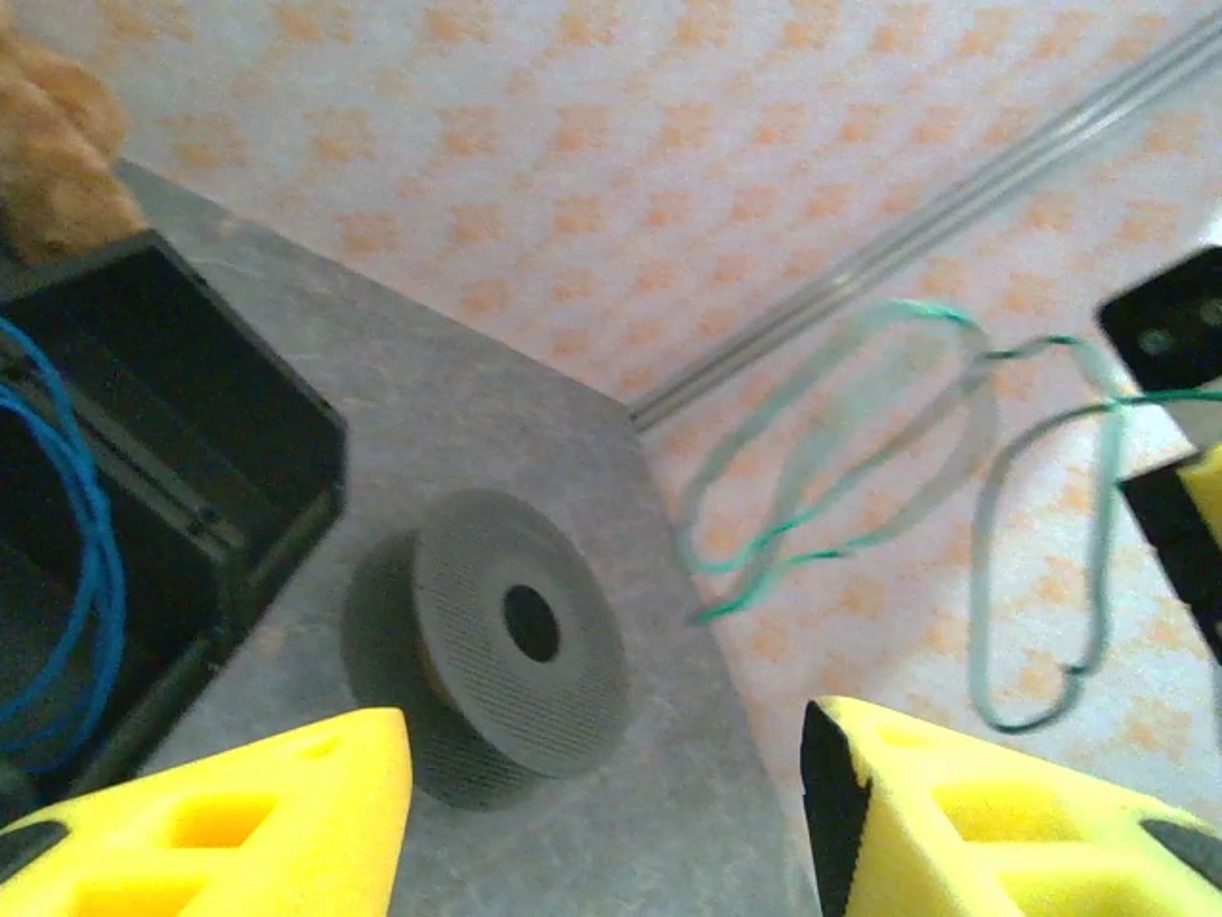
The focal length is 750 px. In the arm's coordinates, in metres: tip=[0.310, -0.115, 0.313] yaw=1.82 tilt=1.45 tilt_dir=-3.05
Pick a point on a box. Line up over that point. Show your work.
Box: at (174, 440)
Spot straight below the gripper: below the image
Gap right in the image ≈ -0.032 m
Gap up in the image ≈ 0.286 m
Image right, in the arm's axes = (cos(yaw), sin(yaw)) = (cos(1.82), sin(1.82)) = (-0.247, 0.969)
Image up, in the arm's axes = (-sin(yaw), cos(yaw)) = (-0.969, -0.247)
Move = gap right · image right + gap up · image up = -0.032 · (-0.247, 0.969) + 0.286 · (-0.969, -0.247) = (-0.269, -0.102) m
Target = tip + move = (0.310, -0.115) + (-0.269, -0.102) = (0.041, -0.217) m
Length of the move = √((-0.269)² + (-0.102)²) = 0.288 m
Already lined up (within 0.02 m)? 0.288 ≥ 0.02, so no
